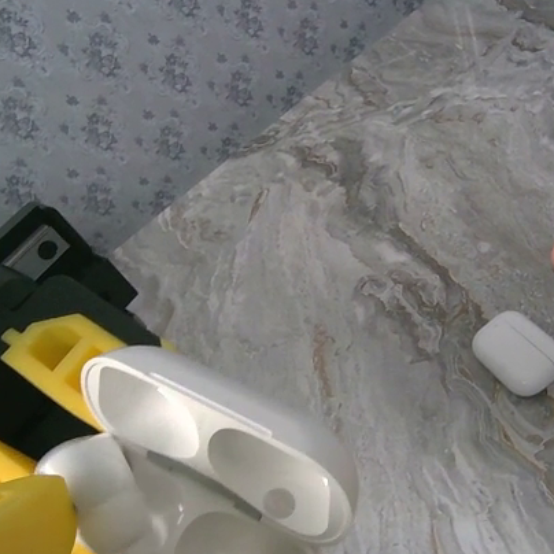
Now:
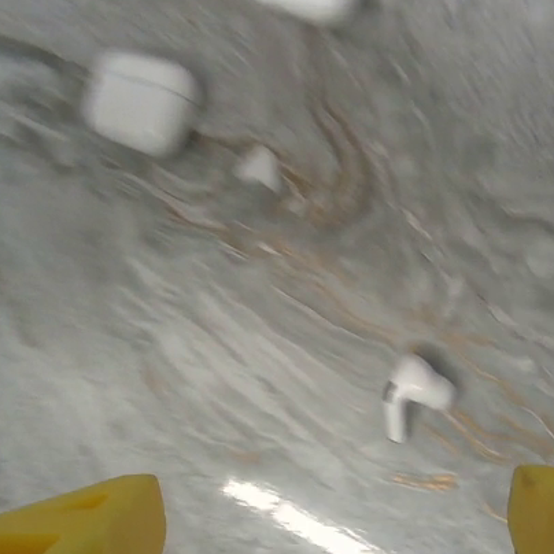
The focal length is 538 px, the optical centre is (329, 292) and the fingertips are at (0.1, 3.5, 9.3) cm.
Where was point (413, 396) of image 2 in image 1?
out of view
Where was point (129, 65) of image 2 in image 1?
[520, 323]
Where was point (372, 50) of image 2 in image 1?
out of view
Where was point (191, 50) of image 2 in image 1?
out of view
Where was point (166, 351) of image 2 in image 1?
[458, 532]
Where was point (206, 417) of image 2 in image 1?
out of view
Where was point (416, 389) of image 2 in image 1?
out of view
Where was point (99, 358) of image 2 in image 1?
[394, 501]
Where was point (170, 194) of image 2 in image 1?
[508, 421]
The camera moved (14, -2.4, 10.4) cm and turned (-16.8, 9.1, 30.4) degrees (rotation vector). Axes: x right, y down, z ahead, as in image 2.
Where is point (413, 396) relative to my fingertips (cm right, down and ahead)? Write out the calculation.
Match in image 1: out of view, so can't triangulate
Estimated depth ≈ 18.9 cm
Right of the camera = (x - centre x) · depth / focal length = (413 - 329) · 18.9 / 538 = 3.0 cm
Down from the camera = (y - centre y) · depth / focal length = (396 - 292) · 18.9 / 538 = 3.7 cm
From the fingertips = (right, down, depth) - fingertips = (3.0, 3.7, 18.9) - (0.1, 3.5, 9.3) = (2.9, 0.2, 9.6) cm
If I closed now, would that point be between the fingertips? no
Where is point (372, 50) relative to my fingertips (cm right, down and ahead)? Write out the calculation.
Match in image 1: out of view, so can't triangulate
Estimated depth ≈ 22.3 cm
Right of the camera = (x - centre x) · depth / focal length = (372 - 329) · 22.3 / 538 = 1.8 cm
Down from the camera = (y - centre y) · depth / focal length = (50 - 292) · 22.3 / 538 = -10.0 cm
From the fingertips = (right, down, depth) - fingertips = (1.8, -10.0, 22.3) - (0.1, 3.5, 9.3) = (1.7, -13.5, 13.0) cm
If I closed now, would that point be between the fingertips? no
